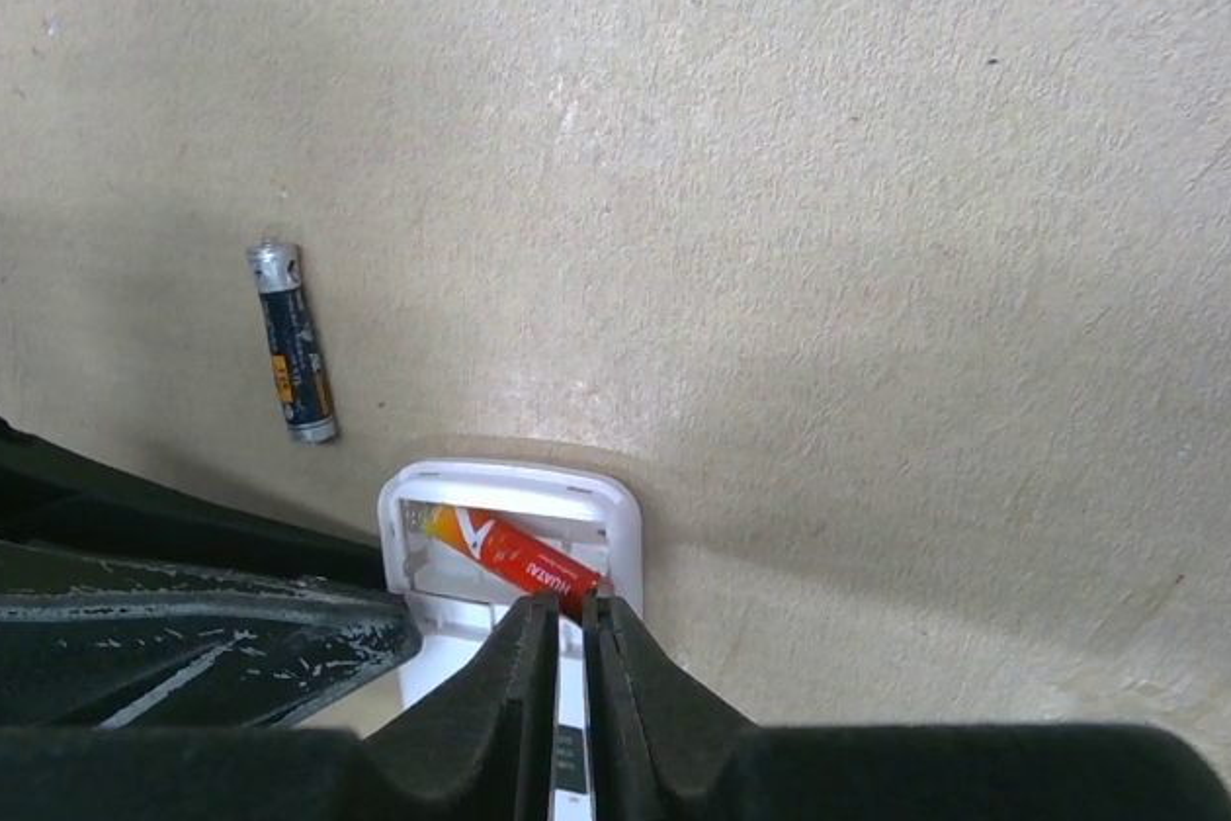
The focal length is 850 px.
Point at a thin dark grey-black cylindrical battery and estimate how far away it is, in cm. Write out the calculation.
Pixel: (294, 341)
Opposite edges: (270, 243), (315, 442)
Apparent size = sqrt((315 - 270)**2 + (442 - 243)**2) = 204 px
Actual size ~ 4.2 cm
Depth = focal length * actual size / apparent size = 850 * 4.2 / 204 = 17.5 cm
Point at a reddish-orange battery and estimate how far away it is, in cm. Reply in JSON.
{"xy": [540, 569], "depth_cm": 16.3}
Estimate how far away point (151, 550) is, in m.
0.159
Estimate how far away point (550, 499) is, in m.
0.164
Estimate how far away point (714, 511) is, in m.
0.164
